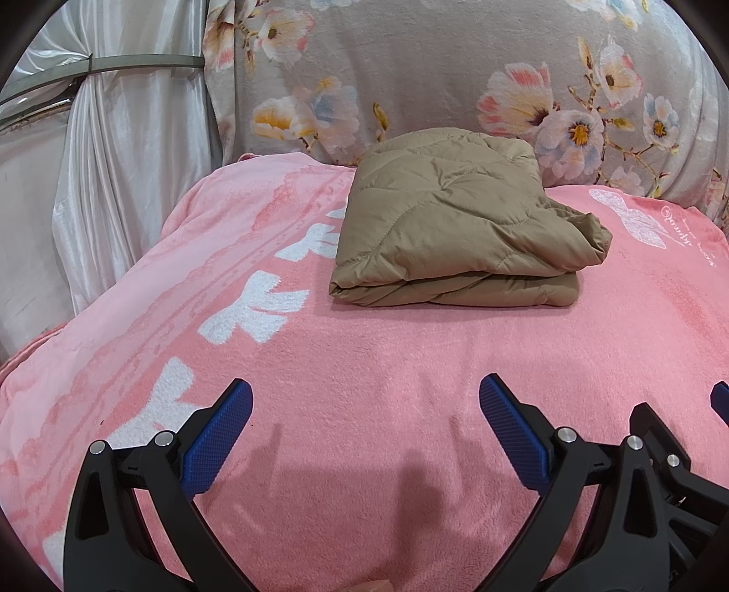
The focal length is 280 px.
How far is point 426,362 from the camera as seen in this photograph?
0.619ft

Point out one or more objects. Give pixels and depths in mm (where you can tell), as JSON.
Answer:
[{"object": "floral cloth", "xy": [433, 68], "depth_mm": 414}, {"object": "white curtain", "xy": [114, 160]}, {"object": "pink blanket", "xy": [365, 364], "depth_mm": 193}]

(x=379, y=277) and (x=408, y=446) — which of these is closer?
(x=408, y=446)

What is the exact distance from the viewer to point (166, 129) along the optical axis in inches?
16.50

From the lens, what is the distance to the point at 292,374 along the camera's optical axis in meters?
0.191

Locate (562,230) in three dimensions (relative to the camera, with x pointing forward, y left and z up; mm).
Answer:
(179, -159, 53)

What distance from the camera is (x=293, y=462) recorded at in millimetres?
135

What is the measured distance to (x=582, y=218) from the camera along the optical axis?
187 mm

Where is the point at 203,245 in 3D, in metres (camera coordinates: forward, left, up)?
(0.421, 0.276, 0.088)

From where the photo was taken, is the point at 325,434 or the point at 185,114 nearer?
the point at 325,434

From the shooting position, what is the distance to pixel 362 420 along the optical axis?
0.513 feet

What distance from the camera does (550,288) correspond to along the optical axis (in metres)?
0.203

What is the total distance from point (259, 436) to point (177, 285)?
0.904 feet

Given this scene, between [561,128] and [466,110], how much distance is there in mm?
226

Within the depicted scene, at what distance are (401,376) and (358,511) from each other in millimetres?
93

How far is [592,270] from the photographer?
25.7 cm

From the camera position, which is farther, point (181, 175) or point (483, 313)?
point (181, 175)
